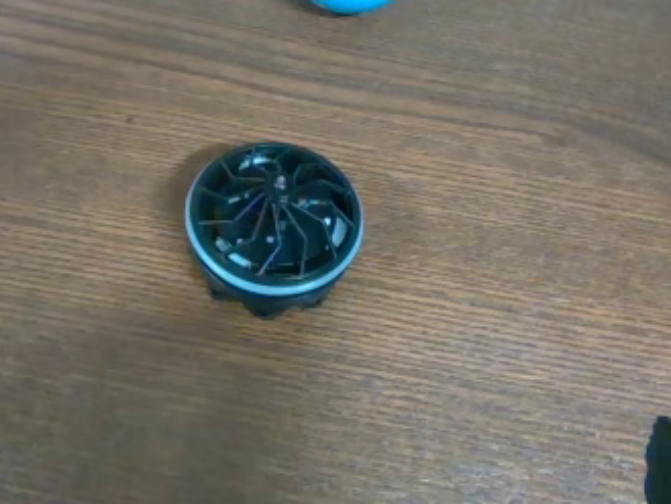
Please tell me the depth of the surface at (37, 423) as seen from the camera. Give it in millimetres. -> 179
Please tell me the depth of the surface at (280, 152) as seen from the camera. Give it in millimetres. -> 206
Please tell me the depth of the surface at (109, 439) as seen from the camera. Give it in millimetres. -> 180
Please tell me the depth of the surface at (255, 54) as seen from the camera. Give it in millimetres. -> 255
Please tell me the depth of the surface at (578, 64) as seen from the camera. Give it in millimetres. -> 280
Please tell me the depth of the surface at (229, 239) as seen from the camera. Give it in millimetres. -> 189
